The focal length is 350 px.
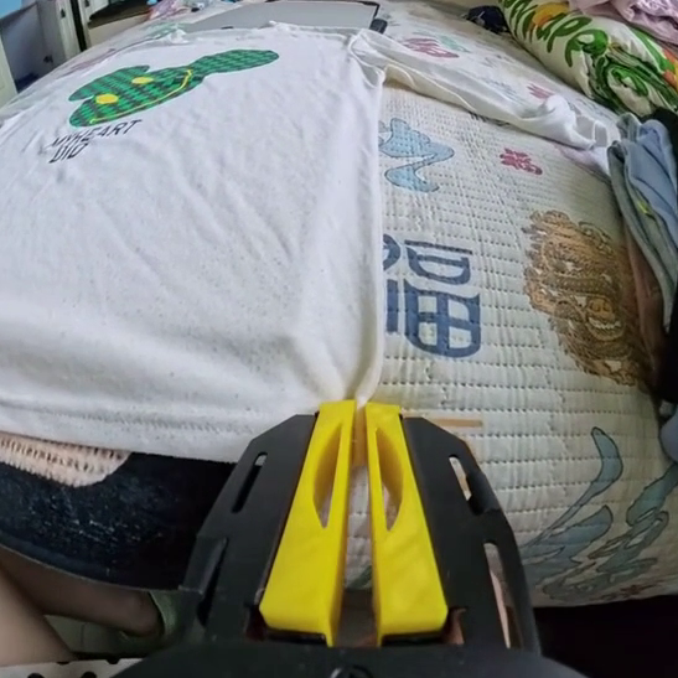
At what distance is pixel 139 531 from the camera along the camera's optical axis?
13.9 cm

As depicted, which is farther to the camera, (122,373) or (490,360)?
(490,360)

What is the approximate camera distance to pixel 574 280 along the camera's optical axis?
0.251 metres

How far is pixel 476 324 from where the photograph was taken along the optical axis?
8.57 inches

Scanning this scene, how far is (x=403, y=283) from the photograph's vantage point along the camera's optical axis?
0.733ft

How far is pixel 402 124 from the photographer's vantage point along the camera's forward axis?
35.2 cm

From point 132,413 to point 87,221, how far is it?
162 mm

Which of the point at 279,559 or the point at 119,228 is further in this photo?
the point at 119,228

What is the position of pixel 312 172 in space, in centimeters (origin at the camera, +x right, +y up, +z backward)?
(-2.0, 12.6, -25.3)

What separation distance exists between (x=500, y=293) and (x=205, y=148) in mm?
262

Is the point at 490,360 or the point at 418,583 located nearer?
the point at 418,583

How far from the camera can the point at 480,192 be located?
29.6cm

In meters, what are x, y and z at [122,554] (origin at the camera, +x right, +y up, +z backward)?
(-0.112, -0.101, -0.132)

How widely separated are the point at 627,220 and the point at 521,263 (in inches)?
7.35

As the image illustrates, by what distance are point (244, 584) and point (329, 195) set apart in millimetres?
238

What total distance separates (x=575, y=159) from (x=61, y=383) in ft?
1.927

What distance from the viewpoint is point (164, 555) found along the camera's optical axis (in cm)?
13.5

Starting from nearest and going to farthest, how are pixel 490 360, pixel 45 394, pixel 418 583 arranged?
pixel 418 583 → pixel 45 394 → pixel 490 360

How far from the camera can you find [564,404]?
192 millimetres

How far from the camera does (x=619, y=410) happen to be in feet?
0.622

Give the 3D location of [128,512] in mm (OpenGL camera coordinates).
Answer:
(-108, -81, -142)

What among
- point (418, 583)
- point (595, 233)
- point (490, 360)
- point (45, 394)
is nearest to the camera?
point (418, 583)

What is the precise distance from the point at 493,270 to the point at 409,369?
4.39 inches
